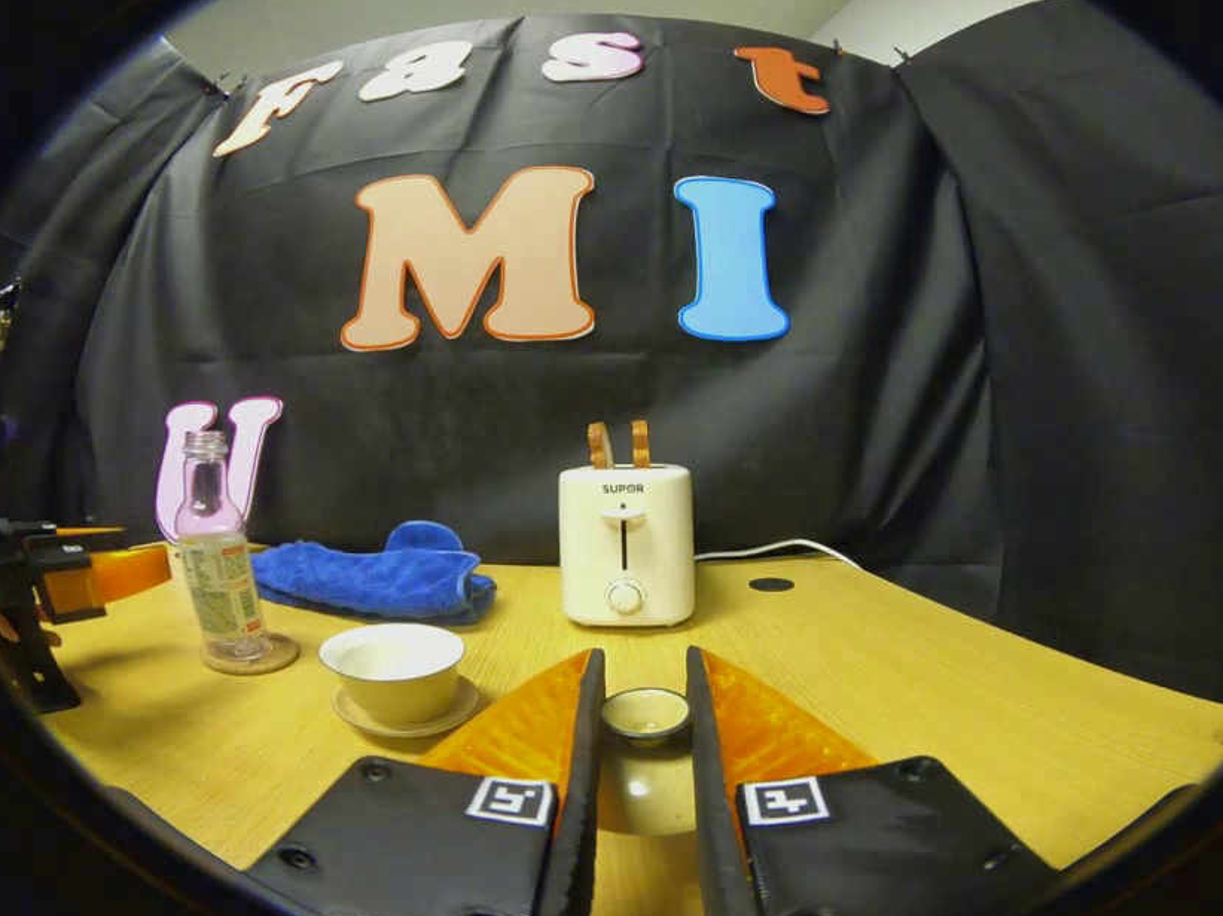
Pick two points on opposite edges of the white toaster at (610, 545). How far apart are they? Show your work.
Real size ~ 12.5 cm
Edge pixels: (560, 547), (692, 544)
Size in pixels = sqrt((692 - 560)**2 + (547 - 544)**2) = 132 px
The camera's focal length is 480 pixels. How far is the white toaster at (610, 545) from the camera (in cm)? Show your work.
Depth = focal length * real size / size in pixels = 480 * 12.5 / 132 = 45.5 cm
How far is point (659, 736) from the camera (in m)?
0.102
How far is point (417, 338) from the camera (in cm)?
62.6
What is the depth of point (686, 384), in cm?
67.9
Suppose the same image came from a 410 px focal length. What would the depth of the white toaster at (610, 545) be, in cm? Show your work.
Depth = focal length * real size / size in pixels = 410 * 12.5 / 132 = 38.8 cm
